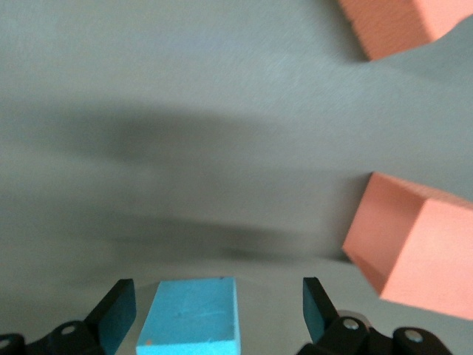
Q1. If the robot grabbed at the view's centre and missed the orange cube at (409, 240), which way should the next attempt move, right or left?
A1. right

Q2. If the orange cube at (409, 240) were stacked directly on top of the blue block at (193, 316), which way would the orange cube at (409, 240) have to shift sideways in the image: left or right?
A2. left

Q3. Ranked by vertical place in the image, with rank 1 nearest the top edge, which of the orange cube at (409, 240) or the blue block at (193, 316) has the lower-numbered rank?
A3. the orange cube

